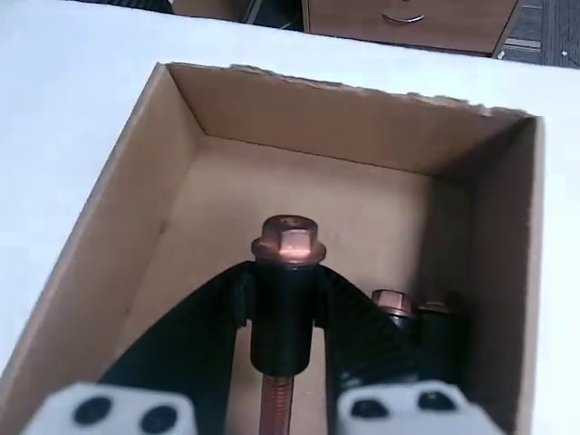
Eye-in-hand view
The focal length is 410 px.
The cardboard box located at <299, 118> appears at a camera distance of 18.7 centimeters.
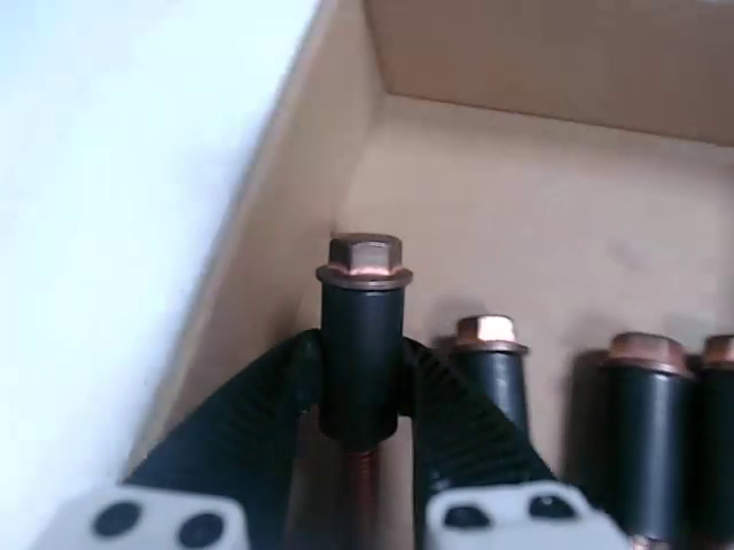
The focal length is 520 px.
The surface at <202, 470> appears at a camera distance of 8.5 centimeters.
